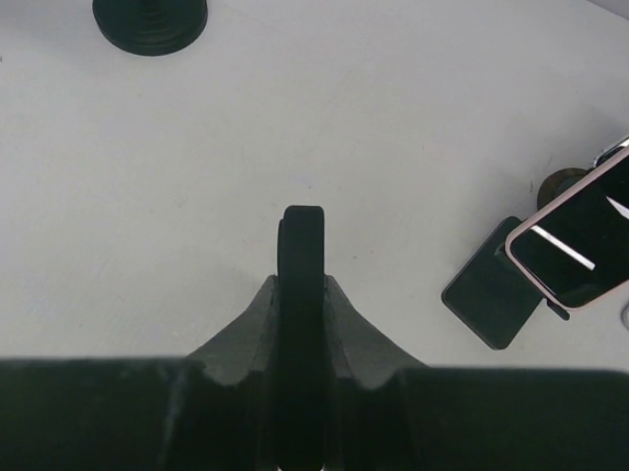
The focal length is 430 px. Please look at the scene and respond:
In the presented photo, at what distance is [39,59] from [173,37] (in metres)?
0.128

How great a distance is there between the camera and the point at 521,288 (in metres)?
0.386

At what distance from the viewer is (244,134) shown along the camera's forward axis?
40.5 cm

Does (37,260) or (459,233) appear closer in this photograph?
(37,260)

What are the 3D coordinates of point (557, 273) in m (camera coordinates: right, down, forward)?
(0.177, 0.027, 0.313)

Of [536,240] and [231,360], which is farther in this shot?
[536,240]

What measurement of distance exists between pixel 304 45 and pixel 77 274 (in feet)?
1.028

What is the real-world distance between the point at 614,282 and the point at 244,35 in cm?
39.7

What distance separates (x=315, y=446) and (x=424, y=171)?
34.9 cm

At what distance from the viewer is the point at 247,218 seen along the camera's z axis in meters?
0.379

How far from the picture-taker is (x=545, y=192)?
426 millimetres

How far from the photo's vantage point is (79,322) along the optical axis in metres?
0.333

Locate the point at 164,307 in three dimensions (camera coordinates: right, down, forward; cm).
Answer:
(-12.2, 5.8, 34.6)

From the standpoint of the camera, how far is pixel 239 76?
1.394ft

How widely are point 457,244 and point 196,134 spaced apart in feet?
0.868

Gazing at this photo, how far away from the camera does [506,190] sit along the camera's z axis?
425 millimetres

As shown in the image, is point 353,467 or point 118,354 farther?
point 118,354

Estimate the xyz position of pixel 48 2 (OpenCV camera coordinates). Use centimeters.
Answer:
(-26.9, -23.6, 42.3)

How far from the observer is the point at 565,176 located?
0.432 metres

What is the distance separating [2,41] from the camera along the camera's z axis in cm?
40.2

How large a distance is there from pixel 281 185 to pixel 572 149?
0.312m

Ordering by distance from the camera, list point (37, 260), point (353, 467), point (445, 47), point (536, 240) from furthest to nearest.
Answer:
point (445, 47), point (37, 260), point (536, 240), point (353, 467)

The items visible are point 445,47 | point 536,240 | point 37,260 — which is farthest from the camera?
point 445,47
